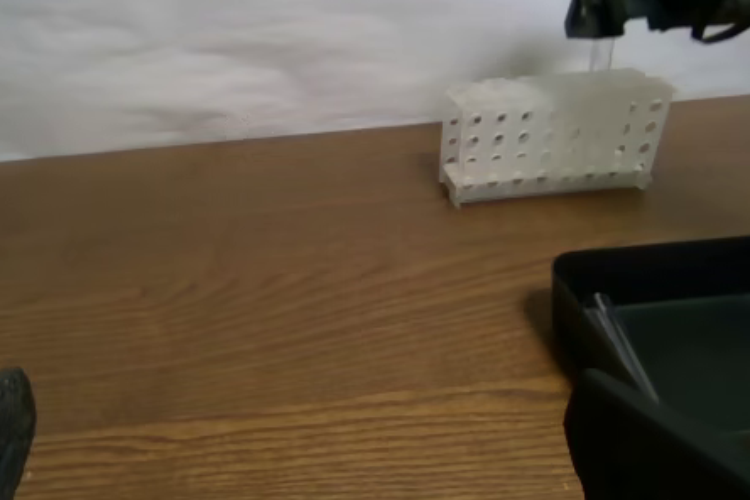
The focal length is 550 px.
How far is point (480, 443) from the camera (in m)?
0.278
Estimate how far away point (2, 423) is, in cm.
8.9
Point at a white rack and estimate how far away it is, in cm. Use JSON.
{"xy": [553, 132], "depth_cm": 45.7}
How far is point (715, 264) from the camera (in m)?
0.348
